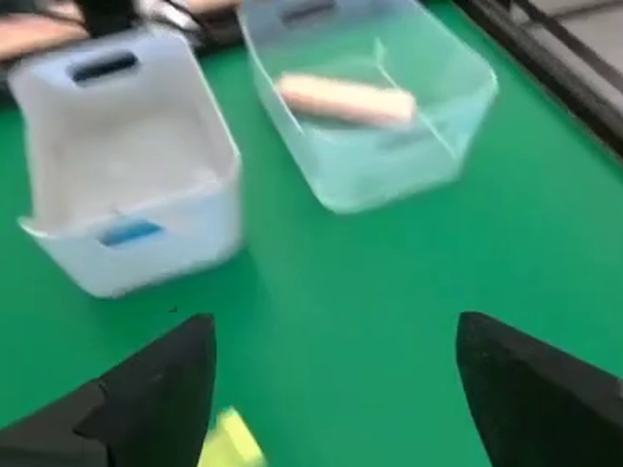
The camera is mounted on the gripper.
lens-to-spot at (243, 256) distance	38 cm
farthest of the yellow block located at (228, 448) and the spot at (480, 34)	the spot at (480, 34)
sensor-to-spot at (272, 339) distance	33 cm
